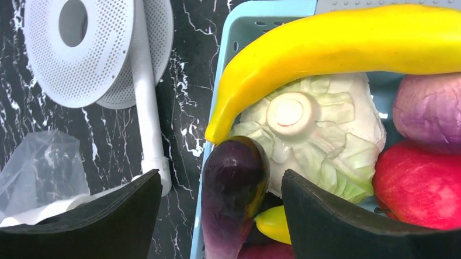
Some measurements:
The yellow banana at <403, 38> lies roughly 0.12 m from the fingertips.
